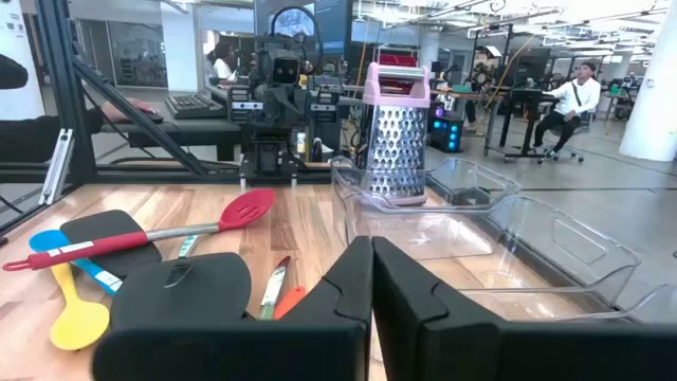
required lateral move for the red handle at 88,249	Left.
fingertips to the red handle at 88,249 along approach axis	236 mm.
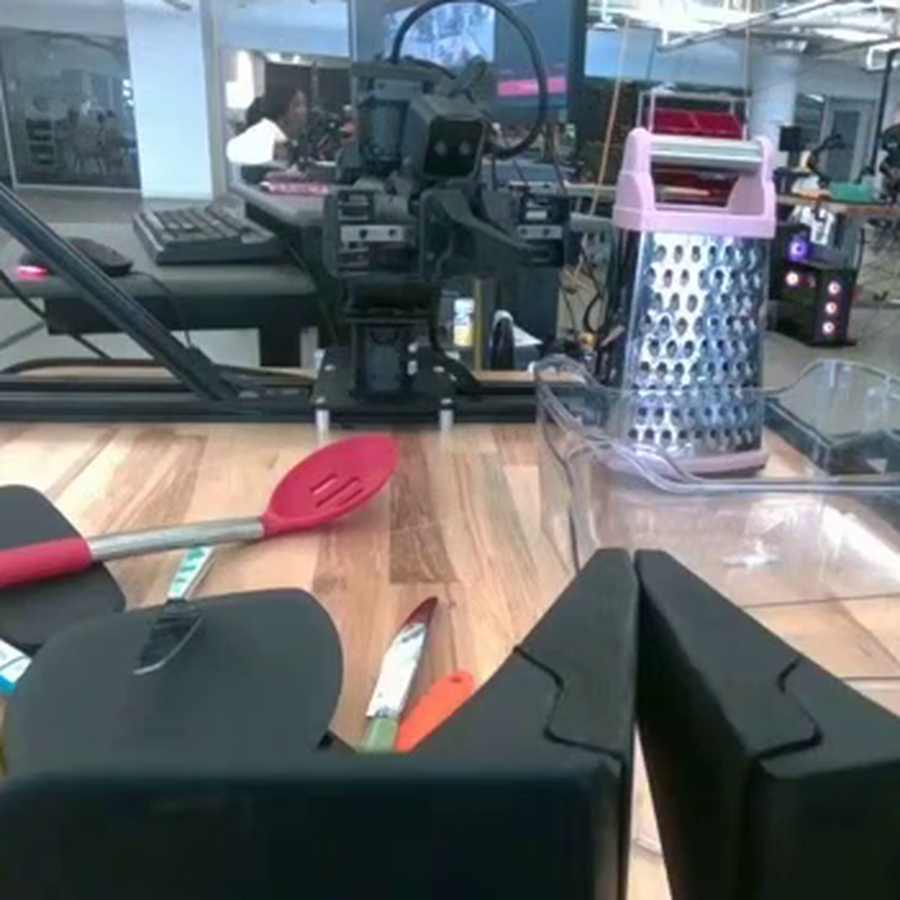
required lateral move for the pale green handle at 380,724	Left.
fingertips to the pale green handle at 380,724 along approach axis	193 mm.
